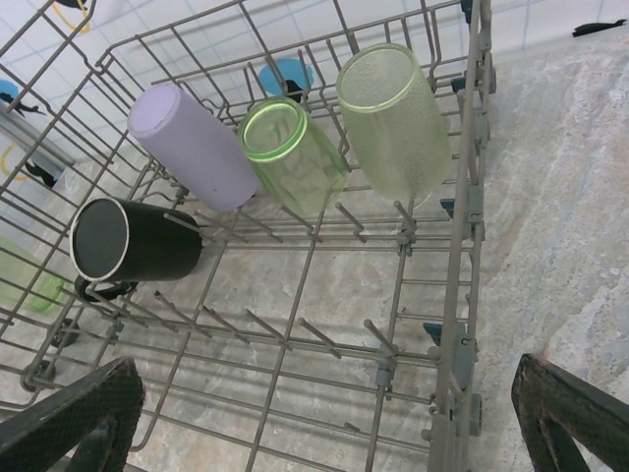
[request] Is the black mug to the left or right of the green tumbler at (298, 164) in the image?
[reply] left
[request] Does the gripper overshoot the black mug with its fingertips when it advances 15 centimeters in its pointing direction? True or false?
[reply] false
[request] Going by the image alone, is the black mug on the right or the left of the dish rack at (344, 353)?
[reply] left
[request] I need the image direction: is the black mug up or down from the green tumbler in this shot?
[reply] down
